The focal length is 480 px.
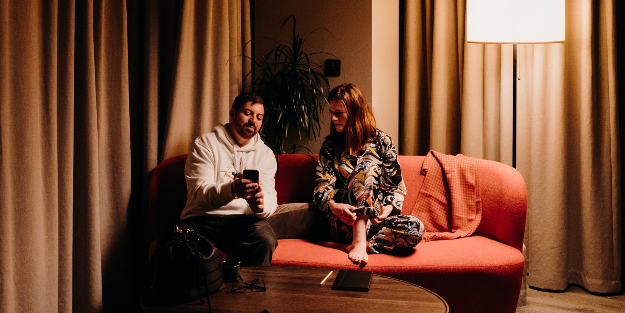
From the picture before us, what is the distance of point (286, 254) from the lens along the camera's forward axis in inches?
80.3

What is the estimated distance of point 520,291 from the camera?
2213 millimetres

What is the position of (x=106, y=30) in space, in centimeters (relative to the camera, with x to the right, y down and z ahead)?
(-97, -59, 226)

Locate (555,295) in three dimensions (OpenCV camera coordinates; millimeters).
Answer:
(1335, 761, 2637)

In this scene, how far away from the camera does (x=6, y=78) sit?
1.66m

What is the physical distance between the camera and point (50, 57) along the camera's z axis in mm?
1840

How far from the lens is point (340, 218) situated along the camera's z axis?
2203 mm

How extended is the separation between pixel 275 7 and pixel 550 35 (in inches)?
66.3

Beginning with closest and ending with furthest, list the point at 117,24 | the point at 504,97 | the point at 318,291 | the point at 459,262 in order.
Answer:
the point at 318,291, the point at 459,262, the point at 117,24, the point at 504,97

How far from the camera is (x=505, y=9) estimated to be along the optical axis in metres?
2.44

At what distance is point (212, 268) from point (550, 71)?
88.3 inches

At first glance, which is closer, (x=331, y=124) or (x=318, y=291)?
(x=318, y=291)

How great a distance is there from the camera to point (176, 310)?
4.18ft

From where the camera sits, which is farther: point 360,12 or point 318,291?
point 360,12

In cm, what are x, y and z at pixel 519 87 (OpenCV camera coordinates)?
(121, -40, 280)

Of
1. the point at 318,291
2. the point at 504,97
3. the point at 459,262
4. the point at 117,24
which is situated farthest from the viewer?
the point at 504,97

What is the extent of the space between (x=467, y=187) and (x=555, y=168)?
68cm

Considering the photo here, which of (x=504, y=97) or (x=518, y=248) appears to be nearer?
(x=518, y=248)

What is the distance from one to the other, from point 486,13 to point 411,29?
2.50 ft

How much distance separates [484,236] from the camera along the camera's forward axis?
7.55 feet

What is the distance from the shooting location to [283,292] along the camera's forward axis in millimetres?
1386

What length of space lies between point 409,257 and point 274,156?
876mm

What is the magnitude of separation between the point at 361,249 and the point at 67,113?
1.32m
